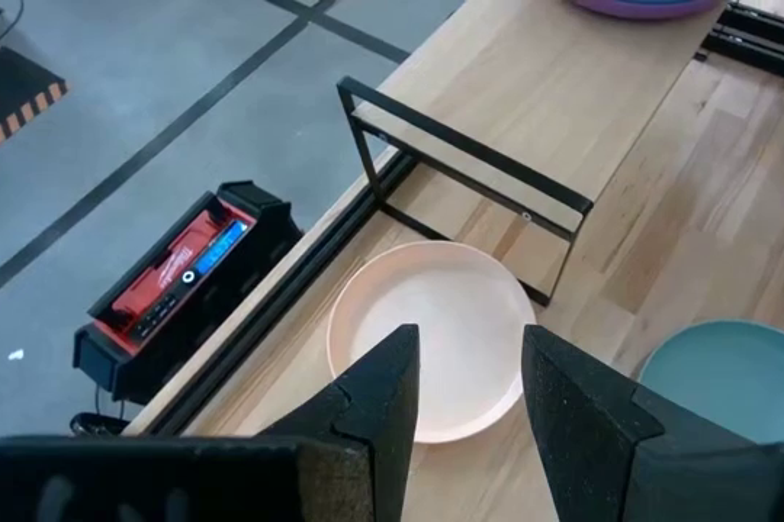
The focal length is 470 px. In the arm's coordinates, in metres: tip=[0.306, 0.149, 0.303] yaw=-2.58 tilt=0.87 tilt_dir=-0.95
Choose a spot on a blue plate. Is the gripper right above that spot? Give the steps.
Blue plate: pixel (732, 369)
Going straight down, the gripper lands at: (476, 481)
Offset right in the image ≈ 0.225 m
Offset up in the image ≈ 0.085 m
Image right, in the arm's axes = (cos(yaw), sin(yaw)) = (cos(-2.58), sin(-2.58)) = (-0.846, -0.533)
Image up, in the arm's axes = (-sin(yaw), cos(yaw)) = (0.533, -0.846)
Move = offset right × image right + offset up × image up = 0.225 × (-0.846, -0.533) + 0.085 × (0.533, -0.846) = (-0.145, -0.192) m
Target = tip + move = (0.306, 0.149) + (-0.145, -0.192) = (0.161, -0.043) m
Distance to move = √((-0.145)² + (-0.192)²) = 0.241 m
Lined up (within 0.02 m)? 0.241 ≥ 0.02, so no
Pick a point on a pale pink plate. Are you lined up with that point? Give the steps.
Pale pink plate: pixel (436, 284)
Going straight down, the gripper lands at: (476, 481)
Offset right in the image ≈ -0.032 m
Offset up in the image ≈ 0.175 m
Image right, in the arm's axes = (cos(yaw), sin(yaw)) = (cos(-2.58), sin(-2.58)) = (-0.846, -0.533)
Image up, in the arm's axes = (-sin(yaw), cos(yaw)) = (0.533, -0.846)
Move = offset right × image right + offset up × image up = -0.032 × (-0.846, -0.533) + 0.175 × (0.533, -0.846) = (0.120, -0.131) m
Target = tip + move = (0.306, 0.149) + (0.120, -0.131) = (0.426, 0.018) m
Distance to move = √(0.120² + (-0.131)²) = 0.178 m
Lined up (within 0.02 m)? 0.178 ≥ 0.02, so no
